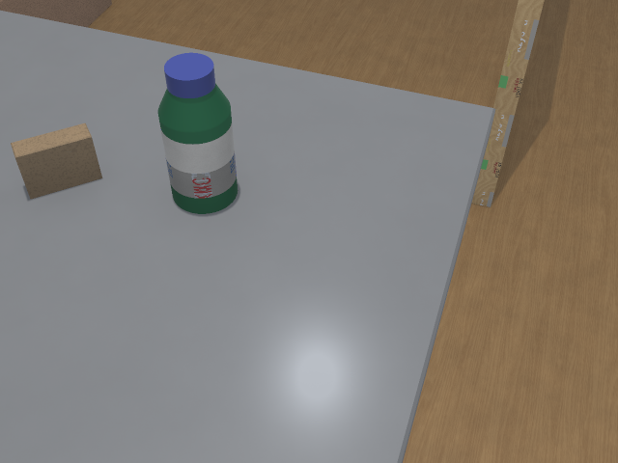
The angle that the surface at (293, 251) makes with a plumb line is 90°.
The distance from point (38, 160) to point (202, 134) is 4.8in.
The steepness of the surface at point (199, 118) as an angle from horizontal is 64°.
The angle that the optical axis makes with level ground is 46°.
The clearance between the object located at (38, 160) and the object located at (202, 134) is 2.1in.
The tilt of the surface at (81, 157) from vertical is 0°.
